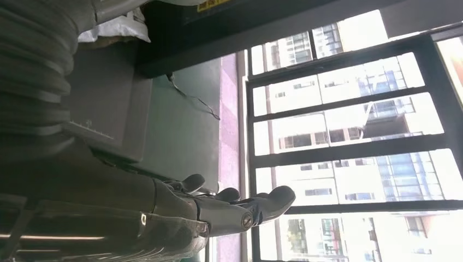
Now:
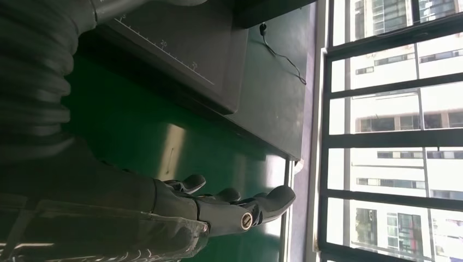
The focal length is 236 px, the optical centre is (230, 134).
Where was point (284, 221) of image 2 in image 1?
[207, 253]
